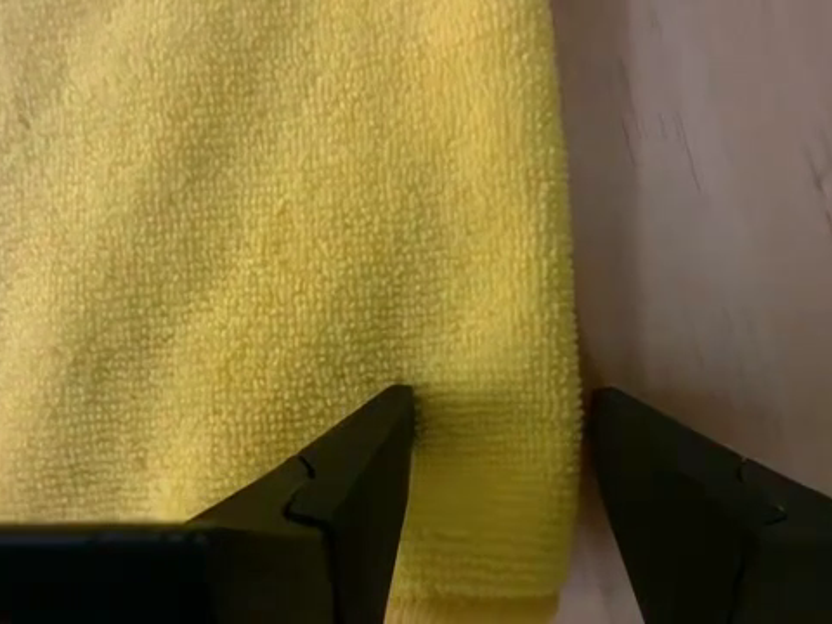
Q1. What's the approach-axis offset to the yellow towel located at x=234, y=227 from the fingertips?
A1. 13 millimetres.

Q2. Which way to the yellow towel from the tool tip, left or right?
(1) right
(2) left
A2. (2) left

Q3. How much do I need to move up or down, in my own frame, to center the gripper on the yellow towel?
(1) up: 34 millimetres
(2) down: 34 millimetres
A3. (1) up: 34 millimetres

